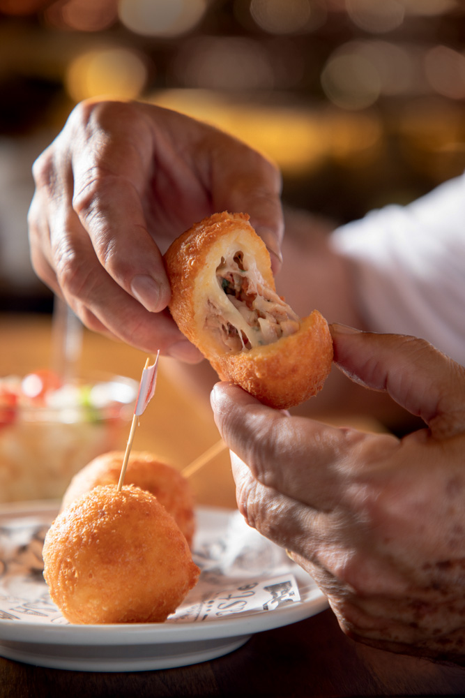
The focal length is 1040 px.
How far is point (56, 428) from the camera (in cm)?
52.2
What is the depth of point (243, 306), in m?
0.372
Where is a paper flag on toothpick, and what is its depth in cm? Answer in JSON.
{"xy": [139, 409], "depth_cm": 38.2}
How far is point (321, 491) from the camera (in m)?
0.318
